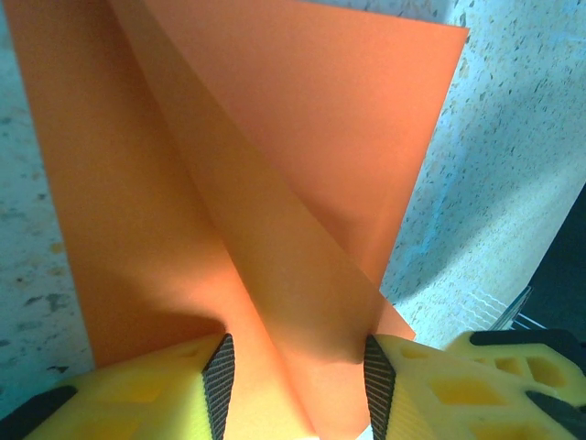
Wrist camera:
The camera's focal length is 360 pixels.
Give the 3D distance separating the point at (x=576, y=267) and the point at (x=352, y=93).
A) 1132 millimetres
B) 676 millimetres
C) 403 millimetres

B

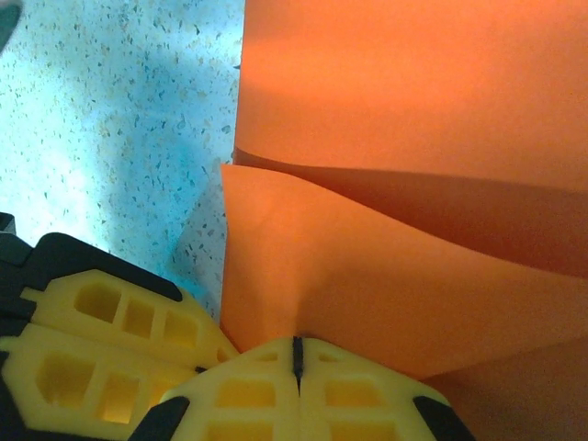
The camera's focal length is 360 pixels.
Give the 3D distance separating the point at (x=389, y=93) and the point at (x=379, y=79).

4 millimetres.

